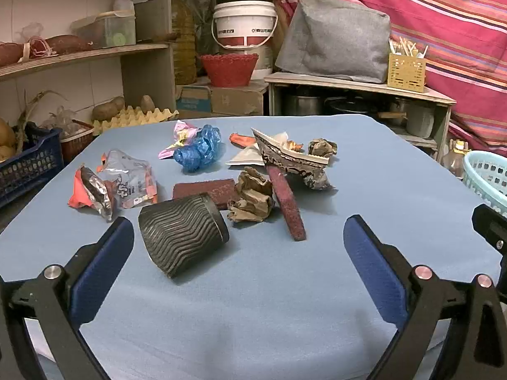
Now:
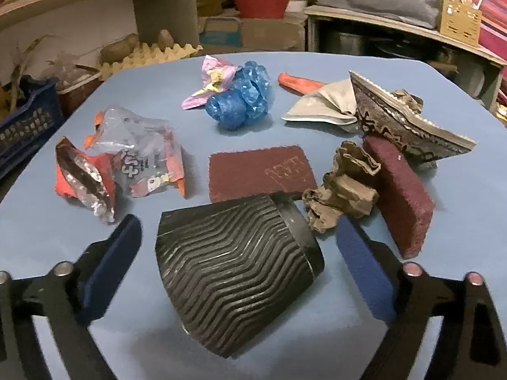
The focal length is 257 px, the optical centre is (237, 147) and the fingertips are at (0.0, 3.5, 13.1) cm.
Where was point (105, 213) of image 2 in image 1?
[107, 214]
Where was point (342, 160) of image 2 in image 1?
[246, 178]
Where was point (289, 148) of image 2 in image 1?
[225, 180]
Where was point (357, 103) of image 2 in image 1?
[260, 147]
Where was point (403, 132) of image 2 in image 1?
[281, 159]
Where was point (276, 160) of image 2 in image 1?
[215, 186]
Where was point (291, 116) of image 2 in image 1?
[232, 162]
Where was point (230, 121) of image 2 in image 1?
[189, 165]
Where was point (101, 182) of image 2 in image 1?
[106, 194]
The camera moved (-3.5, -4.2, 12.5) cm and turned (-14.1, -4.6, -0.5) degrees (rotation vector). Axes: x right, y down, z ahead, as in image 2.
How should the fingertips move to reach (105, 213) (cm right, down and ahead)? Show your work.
In image 1: (107, 214)
Lens distortion: too large to triangulate
Depth ≈ 17.9 cm
Right of the camera ≈ -10.4 cm
Down from the camera ≈ 5.2 cm
Offset = (right, down, depth) − fingertips = (-10.4, 5.2, 17.9) − (0.0, 3.5, 13.1) = (-10.4, 1.7, 4.8) cm
Would closing now pinch that exact spot? no
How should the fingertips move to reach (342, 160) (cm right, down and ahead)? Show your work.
In image 1: (246, 178)
Lens distortion: too large to triangulate
Depth ≈ 15.0 cm
Right of the camera ≈ 6.5 cm
Down from the camera ≈ 0.8 cm
Offset = (right, down, depth) − fingertips = (6.5, 0.8, 15.0) − (0.0, 3.5, 13.1) = (6.5, -2.7, 1.9) cm
Would closing now pinch that exact spot? no
